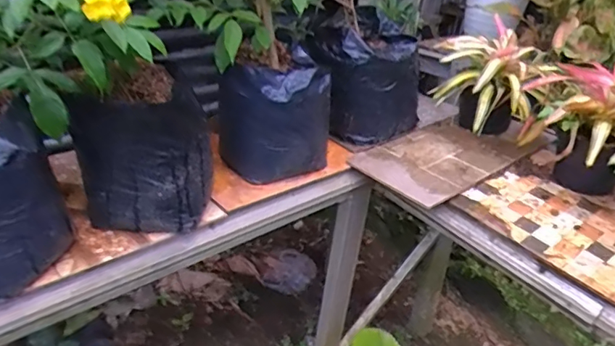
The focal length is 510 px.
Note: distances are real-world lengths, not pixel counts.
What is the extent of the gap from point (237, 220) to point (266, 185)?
102 millimetres

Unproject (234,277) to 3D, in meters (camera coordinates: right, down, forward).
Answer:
(-0.279, 0.400, 1.934)

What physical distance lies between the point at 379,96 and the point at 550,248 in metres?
0.477

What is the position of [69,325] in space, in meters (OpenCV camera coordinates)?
(-0.674, 0.432, 1.429)

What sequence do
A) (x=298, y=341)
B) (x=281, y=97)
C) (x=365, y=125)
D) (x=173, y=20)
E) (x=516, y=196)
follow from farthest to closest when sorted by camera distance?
(x=298, y=341) → (x=365, y=125) → (x=516, y=196) → (x=281, y=97) → (x=173, y=20)

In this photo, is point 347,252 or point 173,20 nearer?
point 173,20

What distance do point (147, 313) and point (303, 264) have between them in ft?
1.961

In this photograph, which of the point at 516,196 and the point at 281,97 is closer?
the point at 281,97

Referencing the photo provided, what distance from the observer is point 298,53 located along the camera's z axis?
1.093 metres

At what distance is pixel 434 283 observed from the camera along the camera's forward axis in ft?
5.700

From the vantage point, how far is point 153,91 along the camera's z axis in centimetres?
87.8

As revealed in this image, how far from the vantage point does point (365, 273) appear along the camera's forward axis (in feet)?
6.836

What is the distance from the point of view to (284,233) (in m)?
2.158

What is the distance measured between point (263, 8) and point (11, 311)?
2.179 ft

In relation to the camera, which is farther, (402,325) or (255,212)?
(402,325)

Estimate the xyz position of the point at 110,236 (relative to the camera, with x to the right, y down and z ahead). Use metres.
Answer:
(-0.328, 0.106, 0.839)

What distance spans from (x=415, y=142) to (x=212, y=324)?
94.0 cm

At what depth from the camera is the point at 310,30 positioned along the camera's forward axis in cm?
116.7

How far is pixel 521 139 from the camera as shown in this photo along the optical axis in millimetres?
1087

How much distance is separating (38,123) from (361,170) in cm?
62.6

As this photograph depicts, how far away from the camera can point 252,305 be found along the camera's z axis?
1819mm

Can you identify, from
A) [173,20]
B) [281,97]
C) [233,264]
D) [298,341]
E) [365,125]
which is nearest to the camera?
[173,20]

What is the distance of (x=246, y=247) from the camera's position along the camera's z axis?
202.5 centimetres
